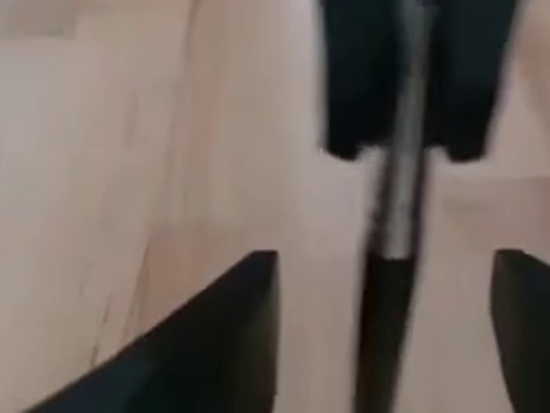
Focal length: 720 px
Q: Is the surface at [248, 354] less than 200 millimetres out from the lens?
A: yes
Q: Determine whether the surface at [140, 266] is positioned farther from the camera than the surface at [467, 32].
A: yes
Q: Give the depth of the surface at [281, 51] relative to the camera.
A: Close to 288 millimetres.
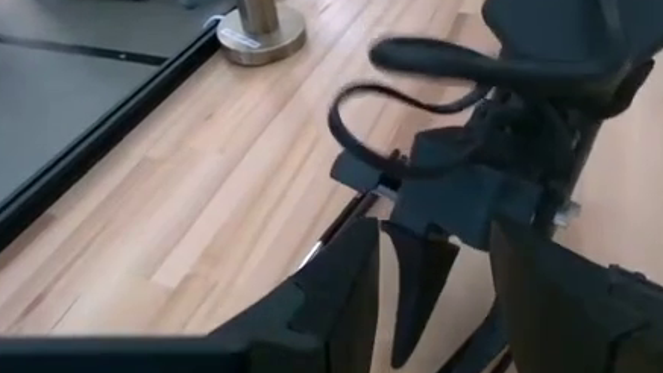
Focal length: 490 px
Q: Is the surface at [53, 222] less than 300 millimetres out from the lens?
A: no
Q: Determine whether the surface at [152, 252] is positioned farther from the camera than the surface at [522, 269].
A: yes
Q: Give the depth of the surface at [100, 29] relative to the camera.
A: Close to 2675 millimetres.
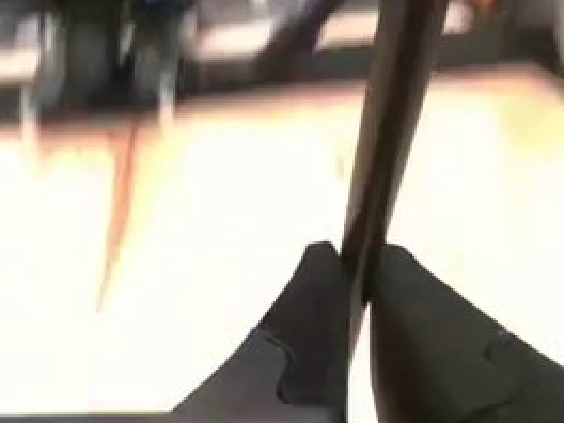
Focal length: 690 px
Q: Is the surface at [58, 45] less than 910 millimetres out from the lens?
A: yes
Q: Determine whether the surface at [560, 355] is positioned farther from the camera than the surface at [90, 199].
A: no
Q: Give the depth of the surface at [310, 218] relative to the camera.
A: Close to 406 millimetres.
